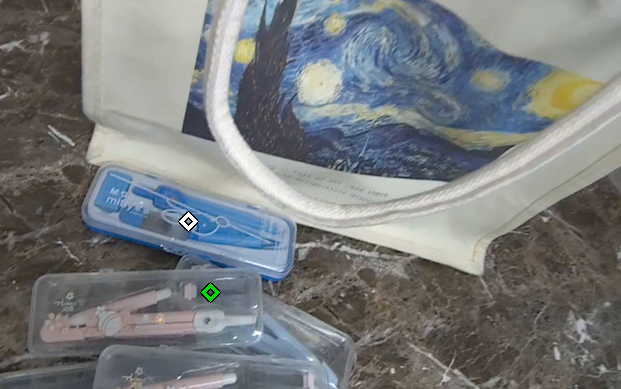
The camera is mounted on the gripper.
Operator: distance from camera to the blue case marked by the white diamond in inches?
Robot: 12.6
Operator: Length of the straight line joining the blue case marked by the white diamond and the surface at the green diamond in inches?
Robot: 2.6
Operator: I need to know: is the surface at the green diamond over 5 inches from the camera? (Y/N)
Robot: Y.
